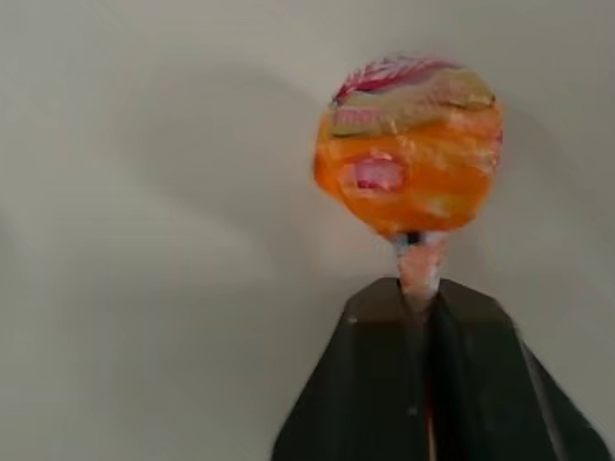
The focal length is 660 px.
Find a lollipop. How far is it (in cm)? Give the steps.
Pixel: (409, 142)
Opposite edges: (320, 122), (478, 205)
Apparent span = √((478 − 320)² + (205 − 122)²) = 178 px
Actual span ≈ 2.6 cm
Distance from the camera = focal length × actual span ÷ apparent span = 660 × 2.6 ÷ 178 = 9.6 cm
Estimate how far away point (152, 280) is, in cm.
9.9
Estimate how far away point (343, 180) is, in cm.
9.2
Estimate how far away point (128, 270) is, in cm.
9.8
